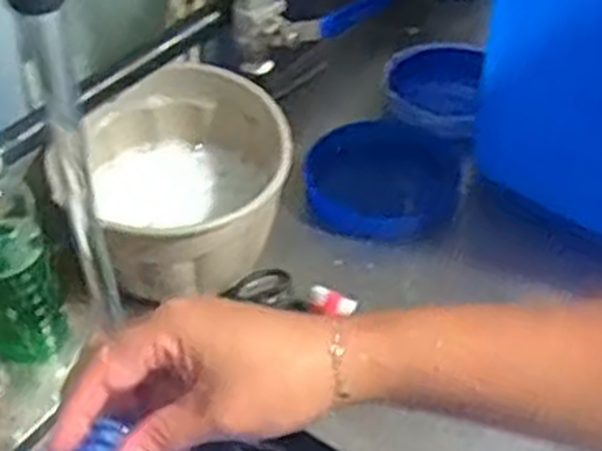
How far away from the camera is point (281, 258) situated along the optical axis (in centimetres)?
71.1

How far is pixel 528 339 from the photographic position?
1.260 ft

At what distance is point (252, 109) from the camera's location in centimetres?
70.3

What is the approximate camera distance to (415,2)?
3.145 ft

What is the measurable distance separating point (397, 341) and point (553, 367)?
0.062 m

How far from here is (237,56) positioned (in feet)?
2.417

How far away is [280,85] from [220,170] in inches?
8.34

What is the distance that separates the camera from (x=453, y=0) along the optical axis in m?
0.975

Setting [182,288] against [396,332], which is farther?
[182,288]

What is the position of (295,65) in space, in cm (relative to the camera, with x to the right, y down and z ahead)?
(-0.6, -15.7, 91.6)

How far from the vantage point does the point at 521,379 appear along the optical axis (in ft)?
1.257

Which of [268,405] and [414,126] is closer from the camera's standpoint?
[268,405]

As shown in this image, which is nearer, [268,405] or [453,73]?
[268,405]

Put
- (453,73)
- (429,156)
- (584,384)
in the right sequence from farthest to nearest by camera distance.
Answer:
(453,73) → (429,156) → (584,384)

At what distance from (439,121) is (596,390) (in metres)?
0.445

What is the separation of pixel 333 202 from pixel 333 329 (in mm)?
339

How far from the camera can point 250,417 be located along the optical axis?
0.387 m

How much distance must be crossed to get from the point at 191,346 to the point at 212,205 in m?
0.329

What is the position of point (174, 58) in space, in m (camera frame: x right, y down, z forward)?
(-0.098, -0.130, 0.721)

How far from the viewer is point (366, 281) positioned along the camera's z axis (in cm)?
71.6

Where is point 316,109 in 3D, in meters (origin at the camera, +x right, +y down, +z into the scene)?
(0.015, -0.115, 0.934)

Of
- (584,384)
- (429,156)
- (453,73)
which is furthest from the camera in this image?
(453,73)

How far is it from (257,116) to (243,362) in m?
0.344
